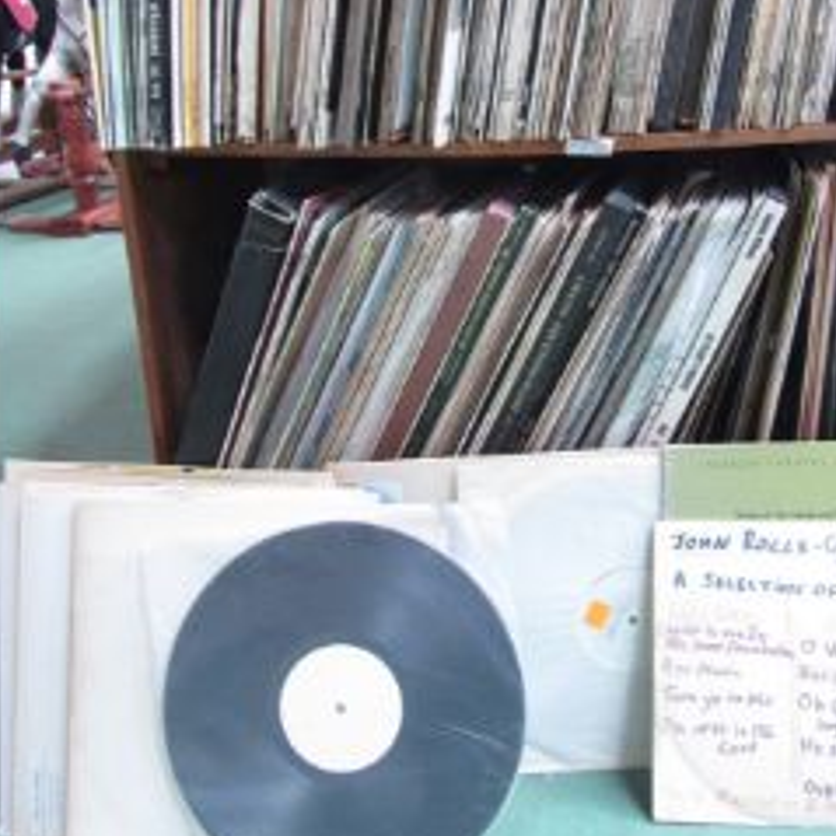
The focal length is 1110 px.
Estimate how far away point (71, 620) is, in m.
0.94
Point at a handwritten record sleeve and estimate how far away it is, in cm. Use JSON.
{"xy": [806, 676], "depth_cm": 94.6}
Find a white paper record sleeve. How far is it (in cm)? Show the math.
Pixel: (568, 592)
Opposite edges: (543, 456), (599, 767)
Size in pixels = √((599 - 543)² + (767 - 456)²) = 316 px
True size ≈ 28.5 cm
Distance from the camera = focal length · true size / size in pixels = 1110 · 28.5 / 316 = 100.1 cm
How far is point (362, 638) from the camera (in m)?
0.91
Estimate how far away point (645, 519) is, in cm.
100.3
